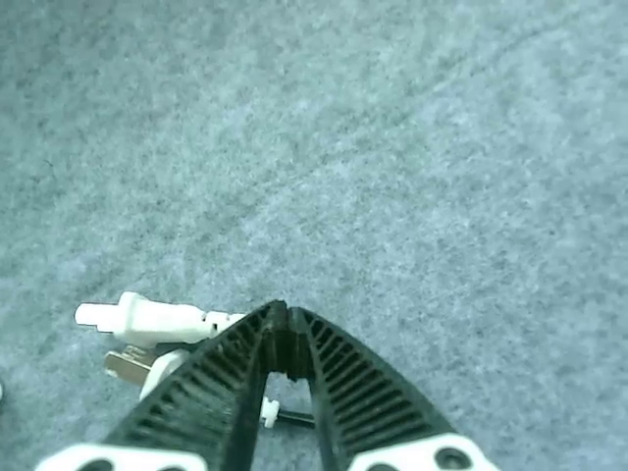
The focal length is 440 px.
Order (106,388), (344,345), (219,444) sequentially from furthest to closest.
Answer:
(106,388), (344,345), (219,444)

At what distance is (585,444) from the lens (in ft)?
0.552

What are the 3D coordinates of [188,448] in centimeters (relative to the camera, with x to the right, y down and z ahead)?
(-2.4, 3.7, 7.8)

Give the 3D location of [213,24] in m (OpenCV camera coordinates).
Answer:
(-0.067, -0.127, 0.264)

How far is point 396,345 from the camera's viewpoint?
19.1 cm

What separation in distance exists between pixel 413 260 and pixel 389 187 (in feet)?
0.126

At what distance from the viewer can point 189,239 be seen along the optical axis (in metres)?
0.223

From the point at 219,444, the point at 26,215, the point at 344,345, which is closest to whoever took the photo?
the point at 219,444

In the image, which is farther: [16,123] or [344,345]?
[16,123]

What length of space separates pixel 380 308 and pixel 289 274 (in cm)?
4.5

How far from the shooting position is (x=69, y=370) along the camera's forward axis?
205 mm

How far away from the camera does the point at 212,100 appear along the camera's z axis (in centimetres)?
24.8

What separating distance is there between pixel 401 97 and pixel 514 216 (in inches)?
3.30

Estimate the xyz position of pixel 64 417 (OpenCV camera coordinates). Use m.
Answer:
(-0.117, 0.081, 0.198)

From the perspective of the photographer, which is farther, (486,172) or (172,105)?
(172,105)

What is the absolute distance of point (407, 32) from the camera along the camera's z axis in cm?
24.3

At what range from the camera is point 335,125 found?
0.765 feet

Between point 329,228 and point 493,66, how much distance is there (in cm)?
11.9

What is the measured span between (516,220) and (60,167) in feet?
0.793

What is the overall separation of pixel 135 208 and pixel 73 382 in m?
0.088

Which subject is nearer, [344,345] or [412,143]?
[344,345]

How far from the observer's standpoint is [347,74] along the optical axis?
241mm

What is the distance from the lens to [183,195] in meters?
0.232
